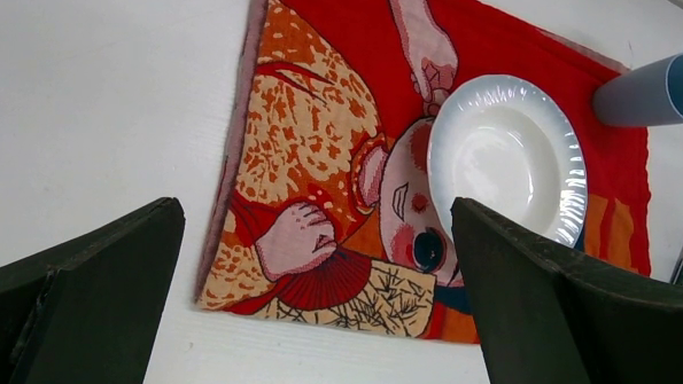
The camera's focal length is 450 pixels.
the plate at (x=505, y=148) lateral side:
right
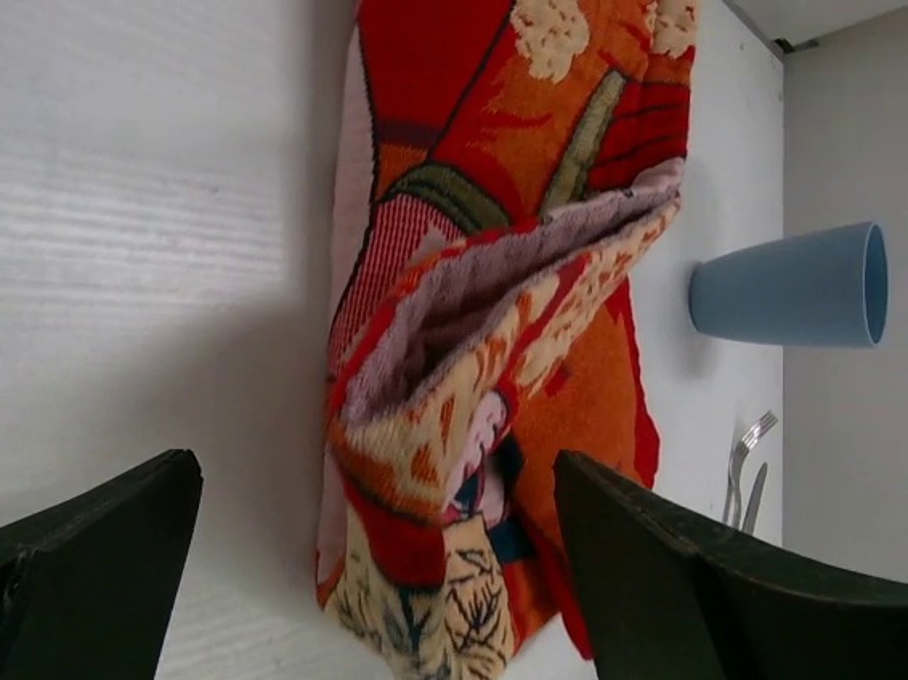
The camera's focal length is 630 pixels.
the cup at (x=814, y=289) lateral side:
right
